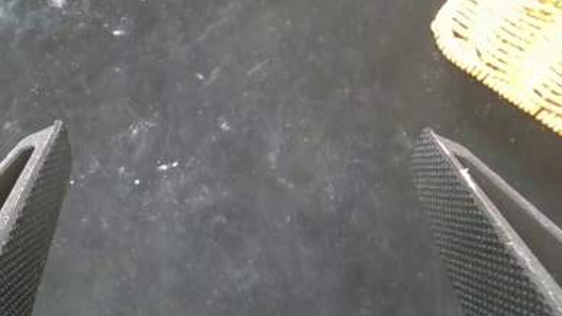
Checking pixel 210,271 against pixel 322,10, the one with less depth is pixel 210,271.
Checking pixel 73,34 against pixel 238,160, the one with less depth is pixel 238,160.
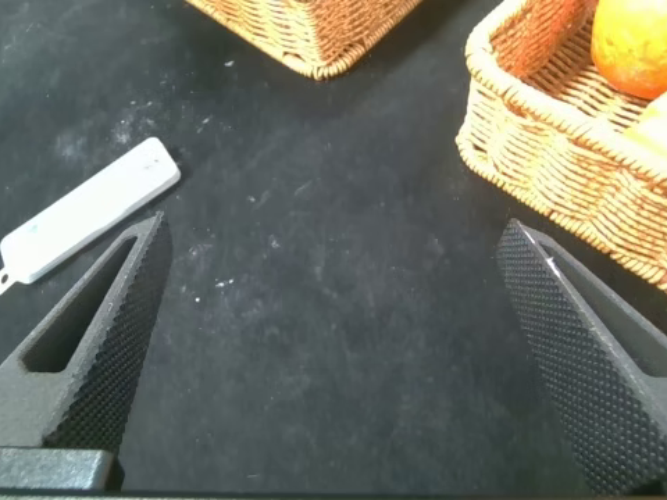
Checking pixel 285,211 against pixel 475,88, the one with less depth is pixel 475,88.
